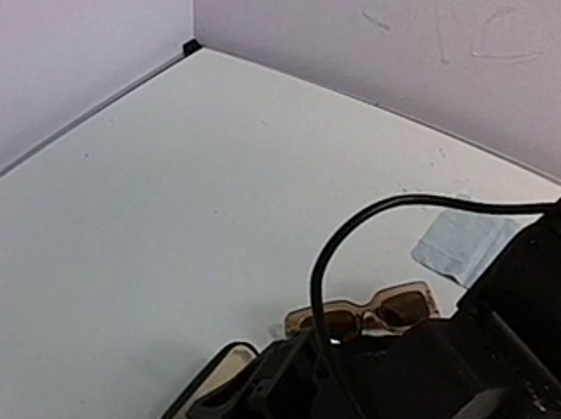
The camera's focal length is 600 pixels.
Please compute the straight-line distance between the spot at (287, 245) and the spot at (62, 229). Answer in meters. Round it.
0.24m.
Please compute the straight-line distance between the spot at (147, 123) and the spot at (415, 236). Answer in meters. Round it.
0.37m.
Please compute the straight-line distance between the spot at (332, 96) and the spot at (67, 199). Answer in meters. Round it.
0.41m.
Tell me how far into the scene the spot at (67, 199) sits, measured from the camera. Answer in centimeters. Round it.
63cm.
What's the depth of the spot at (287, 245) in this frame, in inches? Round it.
24in.
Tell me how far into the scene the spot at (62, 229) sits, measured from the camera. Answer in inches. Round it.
23in.
